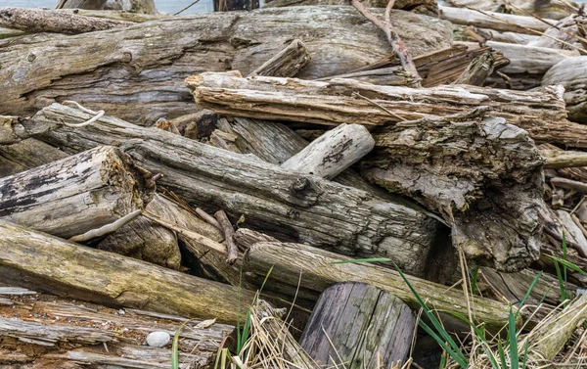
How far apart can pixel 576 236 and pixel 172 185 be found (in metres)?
2.71

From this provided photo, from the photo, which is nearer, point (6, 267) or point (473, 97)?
point (6, 267)

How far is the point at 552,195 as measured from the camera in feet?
13.7

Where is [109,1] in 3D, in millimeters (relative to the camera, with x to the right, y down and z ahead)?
(-2828, -2805, 8602)

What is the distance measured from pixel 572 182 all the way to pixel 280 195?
8.07 feet

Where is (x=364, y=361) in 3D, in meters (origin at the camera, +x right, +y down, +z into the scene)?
(0.30, 0.76, 2.40)

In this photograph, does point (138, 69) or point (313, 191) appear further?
point (138, 69)

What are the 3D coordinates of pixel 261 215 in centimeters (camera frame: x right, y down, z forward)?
(-18, 17, 312)

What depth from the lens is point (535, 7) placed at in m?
8.38

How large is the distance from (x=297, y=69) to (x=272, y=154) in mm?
986

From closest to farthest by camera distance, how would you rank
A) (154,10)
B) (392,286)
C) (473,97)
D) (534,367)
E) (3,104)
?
(534,367) → (392,286) → (473,97) → (3,104) → (154,10)

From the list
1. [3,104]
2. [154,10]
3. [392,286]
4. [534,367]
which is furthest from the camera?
[154,10]

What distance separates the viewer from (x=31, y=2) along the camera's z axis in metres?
7.70

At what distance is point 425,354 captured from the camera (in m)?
2.94

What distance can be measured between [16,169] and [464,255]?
281 cm

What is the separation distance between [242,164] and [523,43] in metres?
4.29

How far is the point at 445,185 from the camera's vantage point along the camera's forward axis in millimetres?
2902

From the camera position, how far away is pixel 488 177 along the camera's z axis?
2.75 m

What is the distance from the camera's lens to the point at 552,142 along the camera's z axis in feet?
13.0

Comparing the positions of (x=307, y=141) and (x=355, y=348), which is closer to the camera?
(x=355, y=348)

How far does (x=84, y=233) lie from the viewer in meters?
2.66

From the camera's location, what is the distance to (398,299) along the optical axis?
8.53ft

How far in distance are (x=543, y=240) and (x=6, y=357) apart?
3179 mm
